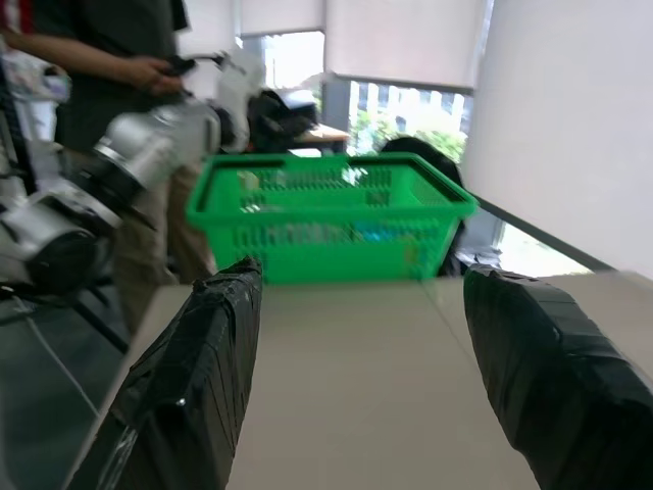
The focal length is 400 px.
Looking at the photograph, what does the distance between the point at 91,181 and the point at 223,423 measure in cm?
38.6

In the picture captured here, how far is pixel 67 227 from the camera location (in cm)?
35.9

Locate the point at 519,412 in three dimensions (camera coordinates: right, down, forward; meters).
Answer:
(0.036, 0.031, 0.073)

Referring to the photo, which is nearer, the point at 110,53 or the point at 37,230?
the point at 37,230

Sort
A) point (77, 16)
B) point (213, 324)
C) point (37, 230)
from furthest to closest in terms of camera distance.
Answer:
point (77, 16), point (37, 230), point (213, 324)

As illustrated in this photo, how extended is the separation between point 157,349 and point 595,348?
0.068 m

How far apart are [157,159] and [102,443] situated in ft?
1.344

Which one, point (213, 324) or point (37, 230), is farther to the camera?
point (37, 230)

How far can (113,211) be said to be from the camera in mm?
393

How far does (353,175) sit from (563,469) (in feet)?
2.402

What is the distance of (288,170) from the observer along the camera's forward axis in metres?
0.752

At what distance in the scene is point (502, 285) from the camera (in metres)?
0.082

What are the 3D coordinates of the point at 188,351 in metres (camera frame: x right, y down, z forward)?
(-0.020, 0.016, 0.061)

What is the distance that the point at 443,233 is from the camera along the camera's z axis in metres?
0.560

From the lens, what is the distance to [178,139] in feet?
1.446

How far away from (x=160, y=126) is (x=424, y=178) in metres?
0.446

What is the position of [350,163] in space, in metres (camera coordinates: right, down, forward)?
(0.056, -0.153, 0.766)

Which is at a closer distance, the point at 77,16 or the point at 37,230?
the point at 37,230

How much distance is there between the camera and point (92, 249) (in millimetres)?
372

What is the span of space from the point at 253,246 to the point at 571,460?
1.520 feet

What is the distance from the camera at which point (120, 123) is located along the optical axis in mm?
403

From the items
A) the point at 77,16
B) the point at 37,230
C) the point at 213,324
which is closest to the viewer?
the point at 213,324

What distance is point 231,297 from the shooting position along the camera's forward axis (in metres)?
0.074
